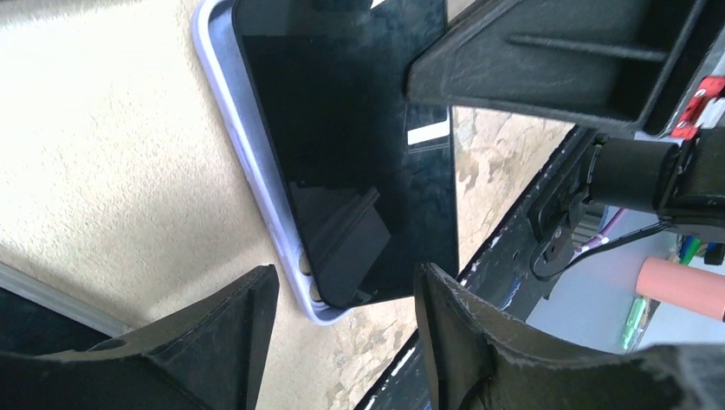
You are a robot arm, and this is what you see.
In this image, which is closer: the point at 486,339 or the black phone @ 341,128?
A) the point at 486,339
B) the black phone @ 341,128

A)

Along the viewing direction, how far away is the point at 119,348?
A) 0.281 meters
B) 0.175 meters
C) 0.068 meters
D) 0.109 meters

C)

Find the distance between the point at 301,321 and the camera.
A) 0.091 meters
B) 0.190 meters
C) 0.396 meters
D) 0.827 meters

B)

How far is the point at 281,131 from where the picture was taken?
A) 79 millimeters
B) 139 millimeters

B)

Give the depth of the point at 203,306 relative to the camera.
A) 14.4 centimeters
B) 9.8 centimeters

B)

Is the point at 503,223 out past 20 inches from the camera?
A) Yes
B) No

B)

